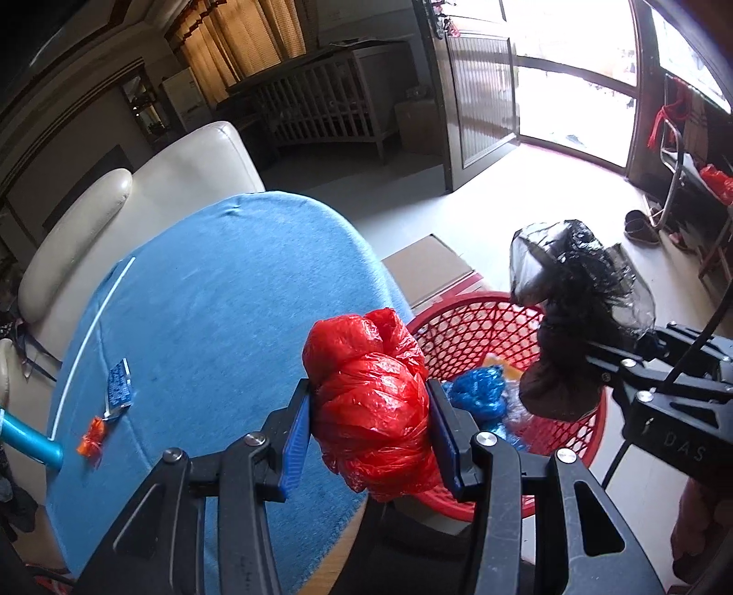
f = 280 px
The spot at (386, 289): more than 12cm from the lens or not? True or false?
true

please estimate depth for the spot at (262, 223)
approx. 40.1cm

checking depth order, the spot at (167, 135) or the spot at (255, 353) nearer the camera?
the spot at (255, 353)

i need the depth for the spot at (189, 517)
approx. 4.7cm

